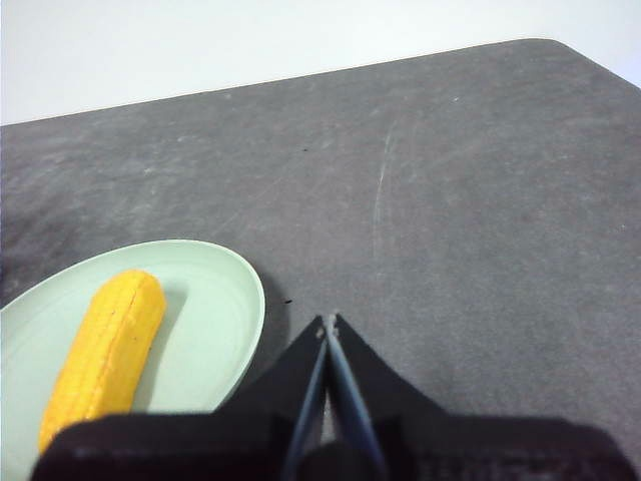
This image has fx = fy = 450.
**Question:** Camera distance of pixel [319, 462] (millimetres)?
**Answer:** It's about 81 mm away.

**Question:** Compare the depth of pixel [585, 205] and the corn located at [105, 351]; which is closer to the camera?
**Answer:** Pretty sure it's the corn located at [105, 351].

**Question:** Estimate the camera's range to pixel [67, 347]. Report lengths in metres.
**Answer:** It's roughly 0.304 m from the lens.

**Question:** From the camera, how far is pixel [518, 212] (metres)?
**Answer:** The depth is 0.355 m.

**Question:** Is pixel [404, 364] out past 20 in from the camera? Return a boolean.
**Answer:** False

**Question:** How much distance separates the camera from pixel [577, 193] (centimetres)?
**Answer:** Estimated at 36.2 cm.

